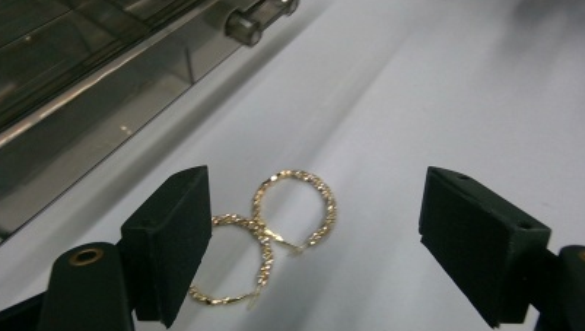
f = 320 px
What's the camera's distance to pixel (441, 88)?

230 millimeters

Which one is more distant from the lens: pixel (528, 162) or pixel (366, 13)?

pixel (366, 13)

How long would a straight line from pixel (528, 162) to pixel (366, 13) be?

168 millimeters

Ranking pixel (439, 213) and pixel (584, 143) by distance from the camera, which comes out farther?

pixel (584, 143)

